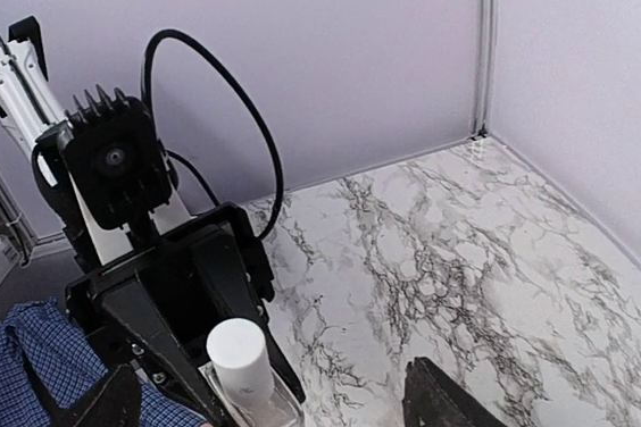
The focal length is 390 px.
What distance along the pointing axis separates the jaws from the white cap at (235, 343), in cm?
About 0.8 centimeters, forward only.
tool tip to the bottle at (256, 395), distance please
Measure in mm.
roughly 14 millimeters
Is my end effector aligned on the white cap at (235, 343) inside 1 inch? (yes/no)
yes
